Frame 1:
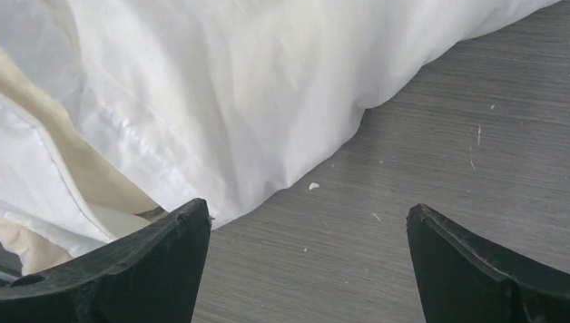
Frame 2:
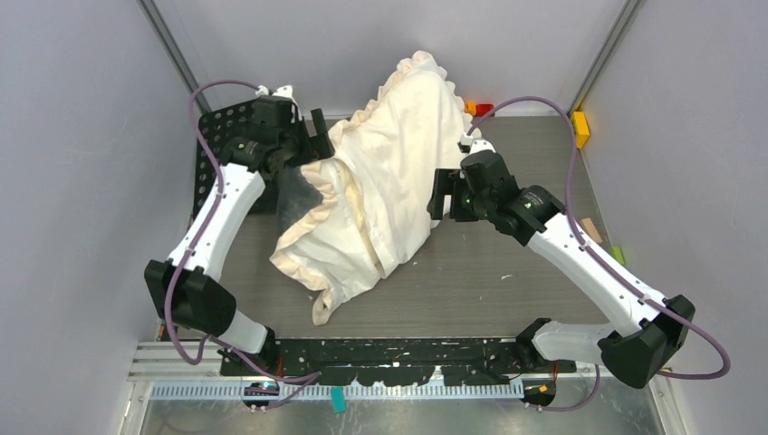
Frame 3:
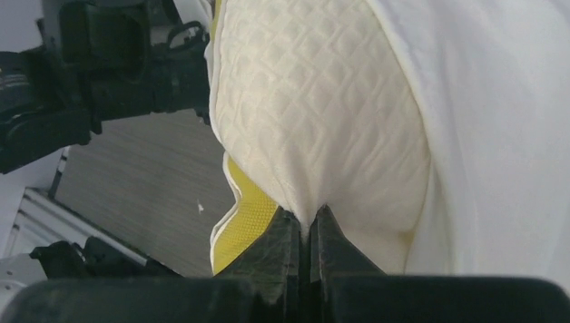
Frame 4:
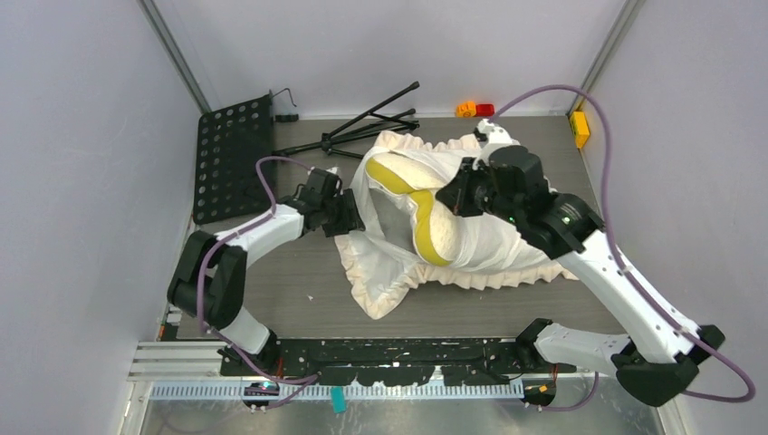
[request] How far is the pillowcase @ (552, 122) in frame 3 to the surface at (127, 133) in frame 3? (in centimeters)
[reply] 59.0
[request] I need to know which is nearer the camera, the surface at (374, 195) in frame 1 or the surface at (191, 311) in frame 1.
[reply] surface at (191, 311) in frame 1
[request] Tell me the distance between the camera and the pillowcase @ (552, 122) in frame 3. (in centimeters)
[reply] 29.1
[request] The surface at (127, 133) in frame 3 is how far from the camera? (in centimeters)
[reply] 65.6
